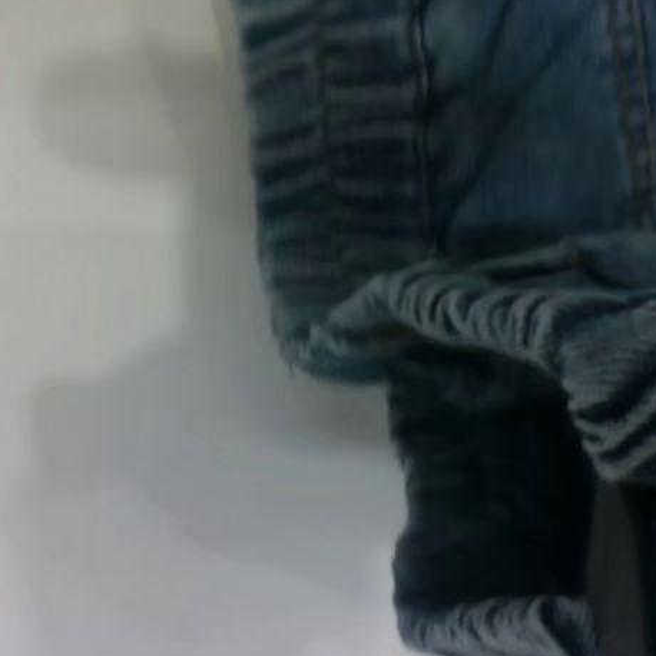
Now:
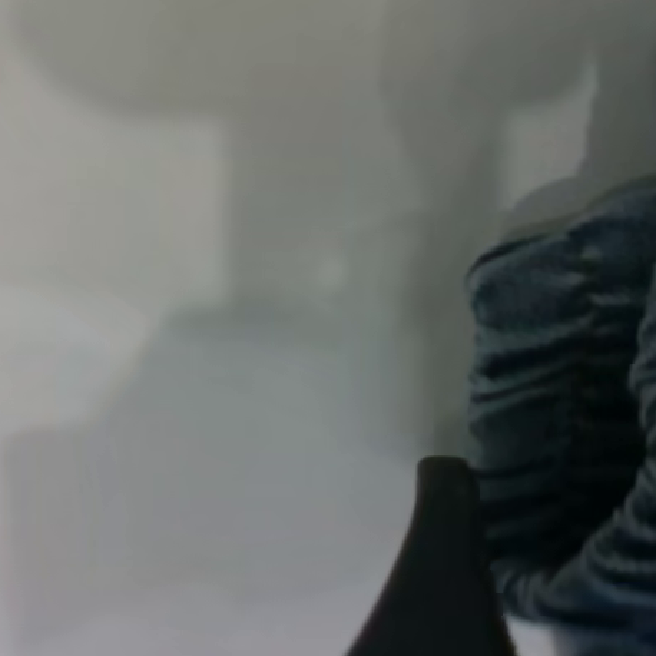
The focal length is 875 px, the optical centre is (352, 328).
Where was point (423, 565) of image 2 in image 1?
on the gripper
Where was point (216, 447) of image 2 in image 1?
[67, 146]
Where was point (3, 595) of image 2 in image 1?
out of view
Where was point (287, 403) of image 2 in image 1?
[118, 112]
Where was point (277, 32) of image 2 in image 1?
out of view
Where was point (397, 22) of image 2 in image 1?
out of view
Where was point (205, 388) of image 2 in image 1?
[55, 101]
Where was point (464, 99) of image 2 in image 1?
out of view
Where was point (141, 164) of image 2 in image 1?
out of view
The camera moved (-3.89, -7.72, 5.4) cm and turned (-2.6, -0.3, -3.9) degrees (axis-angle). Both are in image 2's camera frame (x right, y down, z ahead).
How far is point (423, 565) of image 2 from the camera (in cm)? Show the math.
In image 1: it moves with the camera, so can't triangulate
Estimated depth: about 9.7 cm
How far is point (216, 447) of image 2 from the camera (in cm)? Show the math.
In image 1: (67, 146)
Lens distortion: small
With the camera's turn undone = (67, 146) rotated by (2.6, 0.3, 3.9) degrees = (83, 85)
Shift in y = 85 - 447 = -362 px
Pixels from centre = 85 - 328 = -243 px
Depth = (focal length * move down - pixels from centre * move ahead) / shift = (875 * (-7.72) - (-243) * 5.4) / (-362) = (-6755 - (-1312.2)) / (-362) = -5442.8 / (-362) = 15.0 cm
